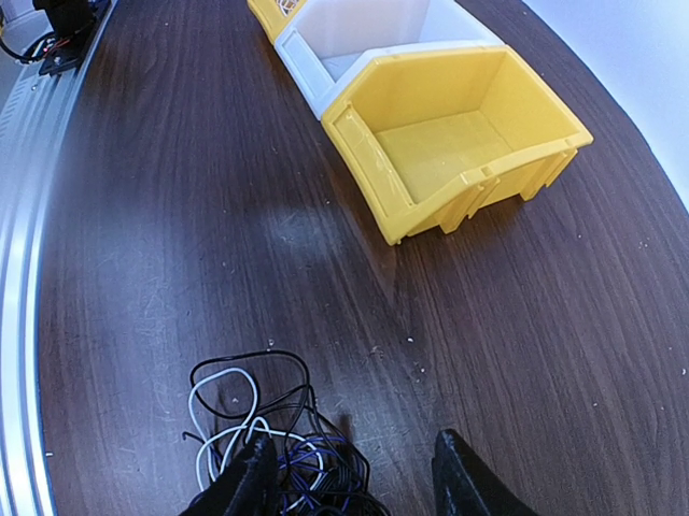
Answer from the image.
The bare yellow bin near (446, 133) is placed, relative to the white bin near (334, 38), to the right in this shot.
Gripper direction (vertical, image) to get away from the white bin near (334, 38): down.
Looking at the image, the bare yellow bin near (446, 133) is positioned relative to the white bin near (334, 38) in this vertical direction: down.
